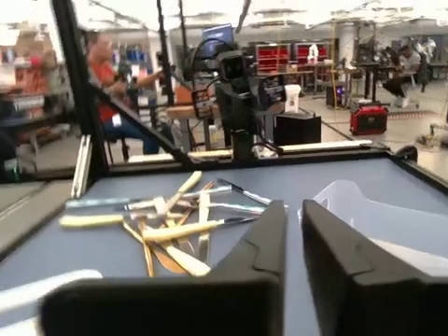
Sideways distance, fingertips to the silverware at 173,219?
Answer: 157 mm left.
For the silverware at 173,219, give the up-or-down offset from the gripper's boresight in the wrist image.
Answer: 202 mm down.
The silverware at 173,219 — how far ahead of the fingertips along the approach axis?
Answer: 337 mm.
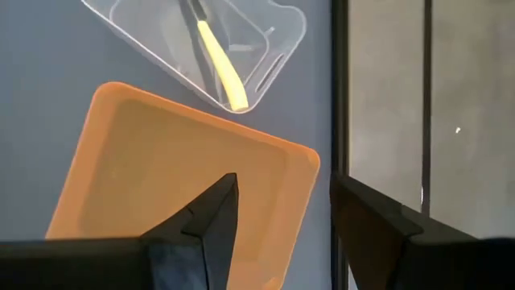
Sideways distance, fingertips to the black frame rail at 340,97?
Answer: 114 mm right.
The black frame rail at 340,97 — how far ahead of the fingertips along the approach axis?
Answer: 294 mm.
